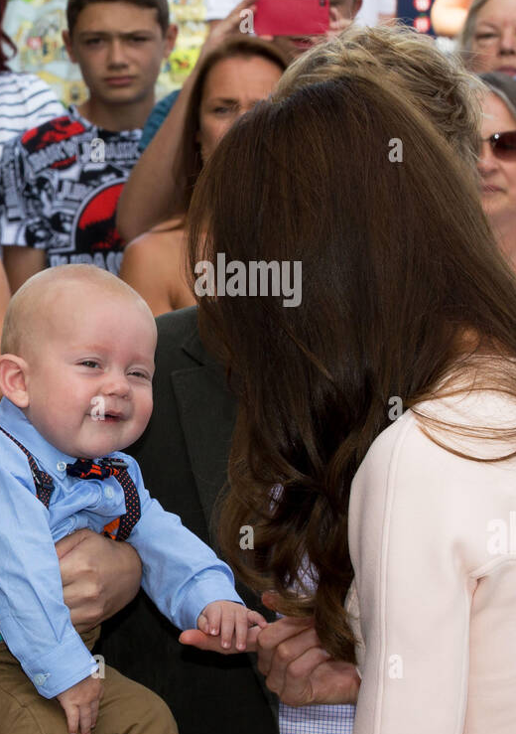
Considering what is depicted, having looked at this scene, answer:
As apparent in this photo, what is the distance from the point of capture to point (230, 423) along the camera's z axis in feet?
8.49

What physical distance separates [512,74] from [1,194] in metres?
1.87

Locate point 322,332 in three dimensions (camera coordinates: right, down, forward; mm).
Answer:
(77, -41, 1761)

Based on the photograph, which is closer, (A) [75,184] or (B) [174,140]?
(B) [174,140]

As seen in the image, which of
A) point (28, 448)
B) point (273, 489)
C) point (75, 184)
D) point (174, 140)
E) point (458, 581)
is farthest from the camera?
point (75, 184)

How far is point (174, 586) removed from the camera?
99.4 inches

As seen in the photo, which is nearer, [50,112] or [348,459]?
[348,459]

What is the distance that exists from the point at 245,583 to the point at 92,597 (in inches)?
10.0

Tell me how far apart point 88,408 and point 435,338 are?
37.1 inches

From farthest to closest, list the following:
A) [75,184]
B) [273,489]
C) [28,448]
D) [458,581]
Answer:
[75,184] > [28,448] > [273,489] > [458,581]

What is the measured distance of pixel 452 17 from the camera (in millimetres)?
6522

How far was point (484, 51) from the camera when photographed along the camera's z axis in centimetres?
525

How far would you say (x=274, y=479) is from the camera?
189 centimetres

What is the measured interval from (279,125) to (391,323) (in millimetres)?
284

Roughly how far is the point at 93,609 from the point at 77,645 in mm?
95

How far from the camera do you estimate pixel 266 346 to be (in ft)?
6.05

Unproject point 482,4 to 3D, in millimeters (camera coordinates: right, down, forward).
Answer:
(795, -1282, 5262)

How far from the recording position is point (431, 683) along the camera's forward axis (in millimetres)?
1592

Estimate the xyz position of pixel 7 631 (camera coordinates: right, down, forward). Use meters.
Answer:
(-0.40, 0.42, 2.40)

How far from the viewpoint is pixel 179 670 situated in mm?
2610

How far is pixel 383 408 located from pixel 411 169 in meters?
0.28

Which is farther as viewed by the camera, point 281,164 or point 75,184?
point 75,184

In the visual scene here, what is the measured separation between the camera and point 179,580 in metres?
2.52
